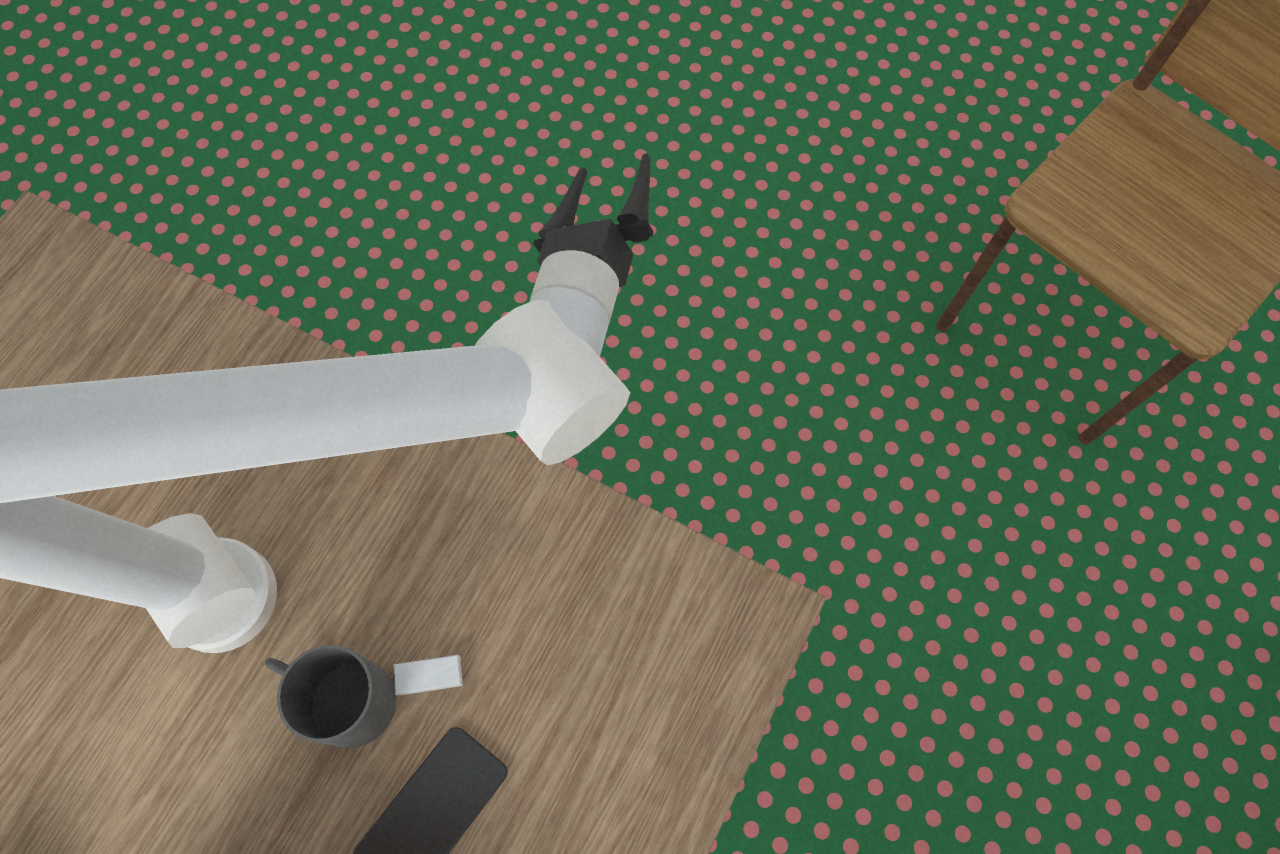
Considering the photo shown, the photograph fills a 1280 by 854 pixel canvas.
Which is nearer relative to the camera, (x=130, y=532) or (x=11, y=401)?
(x=11, y=401)

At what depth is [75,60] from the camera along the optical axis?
240.4 cm

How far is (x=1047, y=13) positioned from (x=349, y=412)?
243.0 centimetres

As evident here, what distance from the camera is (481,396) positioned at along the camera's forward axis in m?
0.72

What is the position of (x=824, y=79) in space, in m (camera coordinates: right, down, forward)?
(0.452, -0.851, 2.412)

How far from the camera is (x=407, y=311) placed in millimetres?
2171

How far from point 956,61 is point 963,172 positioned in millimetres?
327

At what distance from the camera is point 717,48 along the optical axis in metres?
2.44

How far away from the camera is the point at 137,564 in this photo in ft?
2.72

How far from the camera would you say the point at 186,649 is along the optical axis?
3.403 feet

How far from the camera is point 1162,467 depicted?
2.06m

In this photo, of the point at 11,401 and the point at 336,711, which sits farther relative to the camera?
the point at 336,711

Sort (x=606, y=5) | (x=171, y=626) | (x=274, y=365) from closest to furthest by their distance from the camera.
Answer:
(x=274, y=365) < (x=171, y=626) < (x=606, y=5)

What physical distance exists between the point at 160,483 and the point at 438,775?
1.491 ft

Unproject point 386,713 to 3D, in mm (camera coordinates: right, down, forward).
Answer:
(-254, 287, 986)

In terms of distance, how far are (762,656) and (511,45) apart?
1.89m

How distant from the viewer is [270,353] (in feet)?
3.81

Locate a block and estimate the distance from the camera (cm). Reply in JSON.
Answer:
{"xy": [427, 675], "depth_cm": 101.6}
